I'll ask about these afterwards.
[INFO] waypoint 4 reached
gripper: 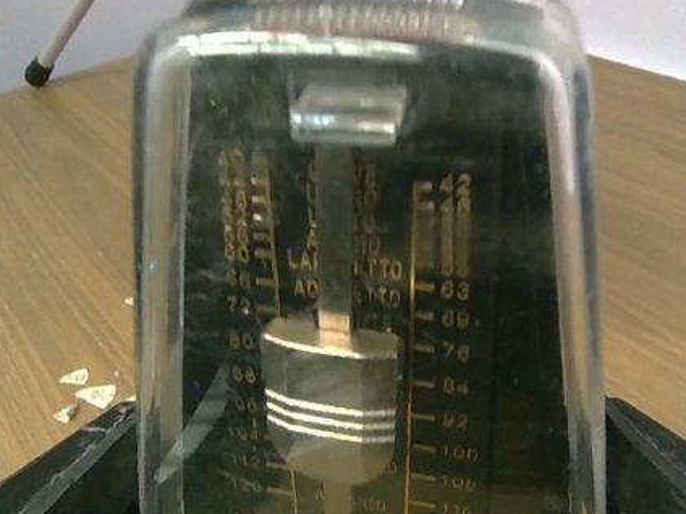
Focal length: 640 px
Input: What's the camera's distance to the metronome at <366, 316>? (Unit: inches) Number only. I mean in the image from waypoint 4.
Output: 2.7
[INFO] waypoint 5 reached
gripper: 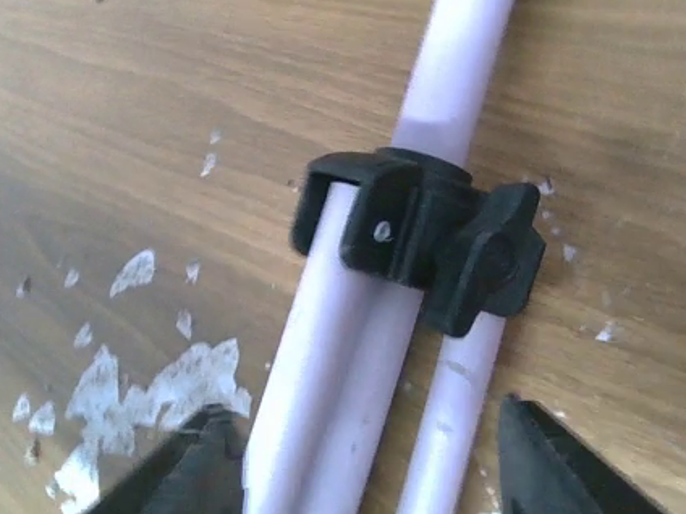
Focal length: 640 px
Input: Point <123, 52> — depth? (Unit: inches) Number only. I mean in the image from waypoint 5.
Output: 10.8
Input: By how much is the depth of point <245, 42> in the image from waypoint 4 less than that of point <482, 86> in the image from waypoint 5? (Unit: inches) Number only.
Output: 3.6
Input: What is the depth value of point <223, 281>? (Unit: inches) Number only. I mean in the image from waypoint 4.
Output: 2.8
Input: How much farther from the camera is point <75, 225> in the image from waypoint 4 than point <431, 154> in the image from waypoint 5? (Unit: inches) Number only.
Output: 9.5
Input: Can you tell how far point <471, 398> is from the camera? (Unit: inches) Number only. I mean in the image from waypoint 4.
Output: 2.8
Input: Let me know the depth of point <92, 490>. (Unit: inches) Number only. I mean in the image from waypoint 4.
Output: 3.0
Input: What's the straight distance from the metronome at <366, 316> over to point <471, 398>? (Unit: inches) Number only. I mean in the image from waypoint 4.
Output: 0.6
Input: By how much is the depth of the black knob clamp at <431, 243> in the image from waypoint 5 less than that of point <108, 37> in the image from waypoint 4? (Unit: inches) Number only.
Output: 19.6
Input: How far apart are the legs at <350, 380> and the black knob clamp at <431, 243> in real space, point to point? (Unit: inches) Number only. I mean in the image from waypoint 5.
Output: 1.4
